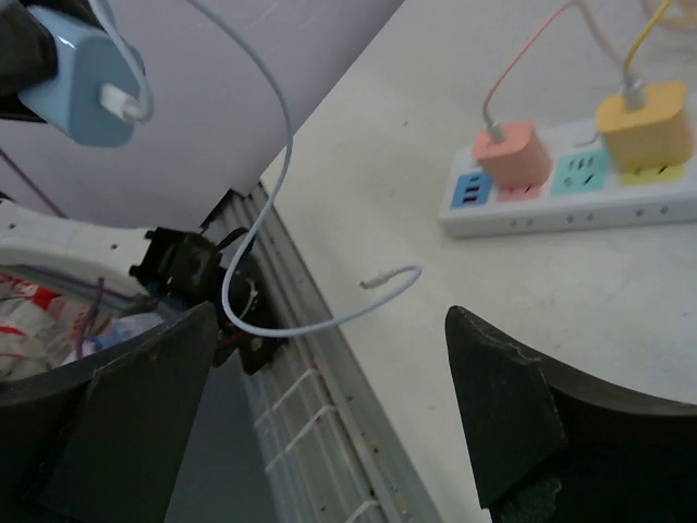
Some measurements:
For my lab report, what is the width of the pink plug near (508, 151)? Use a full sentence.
The real-world width of the pink plug near (508, 151) is close to 4.3 centimetres.
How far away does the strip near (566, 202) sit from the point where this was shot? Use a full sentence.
The image puts the strip near (566, 202) at a depth of 29.1 centimetres.
